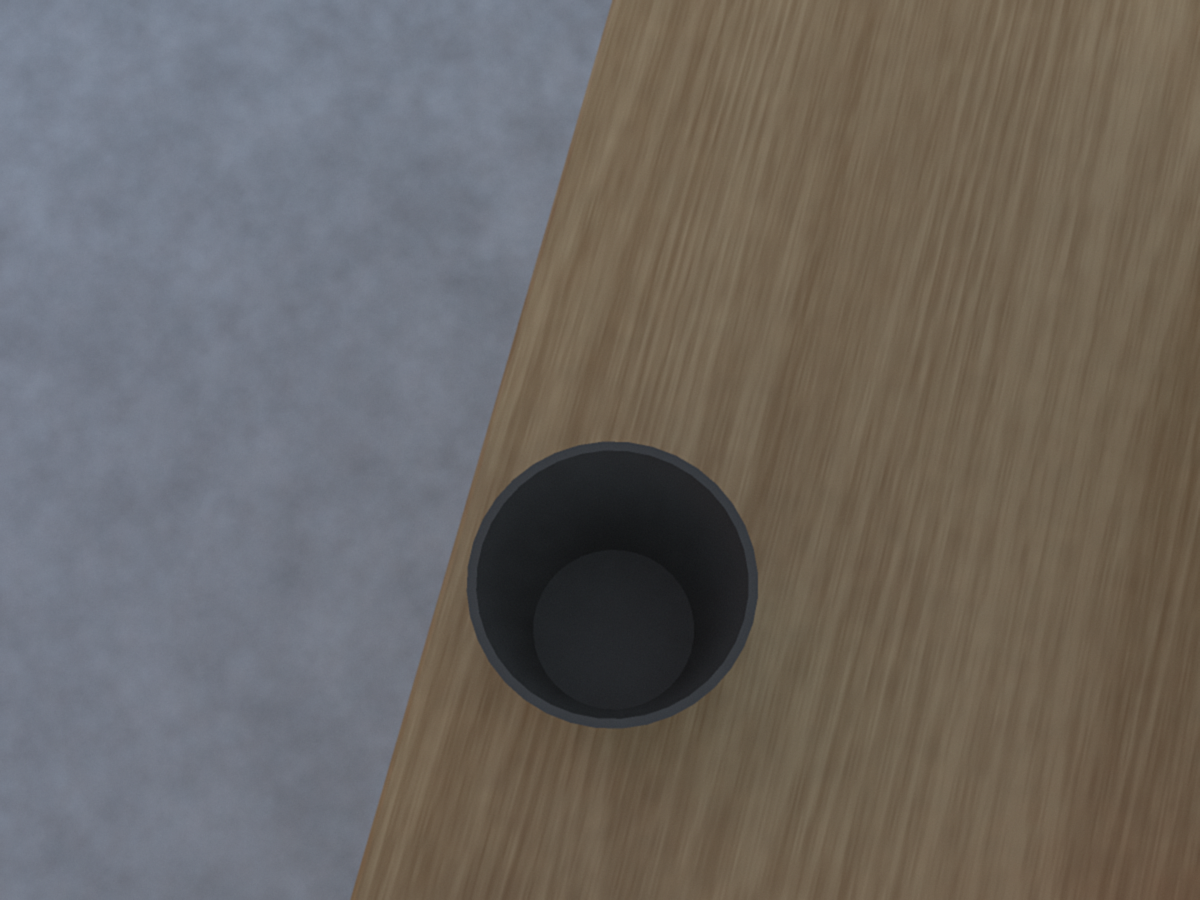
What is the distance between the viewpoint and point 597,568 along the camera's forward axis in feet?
2.214

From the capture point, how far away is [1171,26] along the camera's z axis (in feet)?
2.401

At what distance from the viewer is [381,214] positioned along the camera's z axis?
1523 mm

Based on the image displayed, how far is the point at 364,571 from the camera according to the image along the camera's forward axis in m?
1.447

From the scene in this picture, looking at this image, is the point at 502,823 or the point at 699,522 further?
the point at 502,823

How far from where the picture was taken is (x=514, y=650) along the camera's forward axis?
24.41 inches

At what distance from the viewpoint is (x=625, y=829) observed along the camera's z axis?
65.5 centimetres

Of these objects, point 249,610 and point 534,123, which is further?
point 534,123

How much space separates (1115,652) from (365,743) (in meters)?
0.842

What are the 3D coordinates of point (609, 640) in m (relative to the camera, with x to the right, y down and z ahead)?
(0.003, 0.069, 0.668)

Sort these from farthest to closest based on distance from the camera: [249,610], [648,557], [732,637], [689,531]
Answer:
[249,610] > [648,557] > [689,531] > [732,637]

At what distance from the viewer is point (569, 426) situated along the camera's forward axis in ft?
2.273

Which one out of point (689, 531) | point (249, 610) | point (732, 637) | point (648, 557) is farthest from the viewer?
point (249, 610)

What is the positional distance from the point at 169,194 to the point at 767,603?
98.8 cm

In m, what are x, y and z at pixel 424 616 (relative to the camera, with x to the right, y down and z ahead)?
(-0.136, 0.129, 1.438)

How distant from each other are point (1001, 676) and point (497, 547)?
19.6 cm

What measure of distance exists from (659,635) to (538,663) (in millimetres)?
45

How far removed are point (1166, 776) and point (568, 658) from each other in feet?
0.710

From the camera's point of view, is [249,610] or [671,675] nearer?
[671,675]

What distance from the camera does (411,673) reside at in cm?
142.7

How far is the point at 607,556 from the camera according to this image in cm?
67.6

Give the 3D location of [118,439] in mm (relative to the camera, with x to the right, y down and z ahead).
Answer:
(-384, -8, 1477)

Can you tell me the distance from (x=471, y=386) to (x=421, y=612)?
0.186 m
